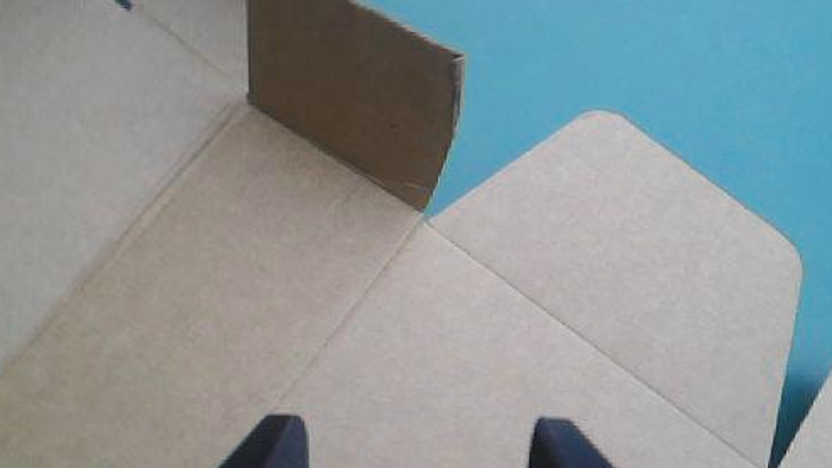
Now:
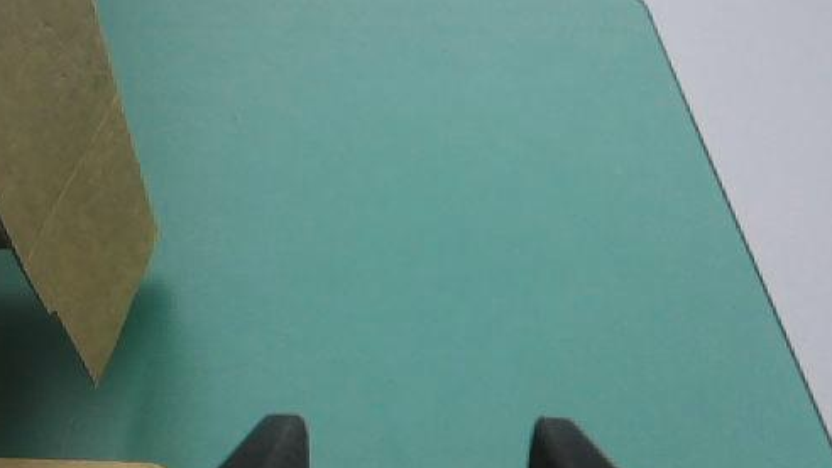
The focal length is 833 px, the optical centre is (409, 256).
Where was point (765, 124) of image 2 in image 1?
out of view
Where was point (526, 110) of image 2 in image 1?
[755, 17]
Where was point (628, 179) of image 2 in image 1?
out of view
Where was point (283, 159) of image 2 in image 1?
[494, 17]
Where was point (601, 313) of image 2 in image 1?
[804, 245]
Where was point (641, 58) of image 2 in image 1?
out of view
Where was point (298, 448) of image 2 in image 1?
on the gripper
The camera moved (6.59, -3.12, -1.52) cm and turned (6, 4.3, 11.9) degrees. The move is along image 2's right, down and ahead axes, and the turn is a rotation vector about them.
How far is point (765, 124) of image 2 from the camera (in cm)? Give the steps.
In image 1: out of view, so can't triangulate
Estimated depth ≈ 58.9 cm
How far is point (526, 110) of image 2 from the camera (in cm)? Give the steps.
In image 1: (755, 17)
Lens distortion: small
Corrected for the turn = (755, 17) rotated by (-6, -4.3, -11.9) degrees = (631, 57)
Shift in x = 631 − 526 = 105 px
Pixels from centre = 631 − 409 = 222 px
Depth = (focal length × move right − pixels from centre × move ahead) ÷ shift = (833 × 6.59 − 222 × (-1.52)) ÷ 105 = (5489.47 − (-337.44)) ÷ 105 = 5826.91 ÷ 105 = 55.5 cm
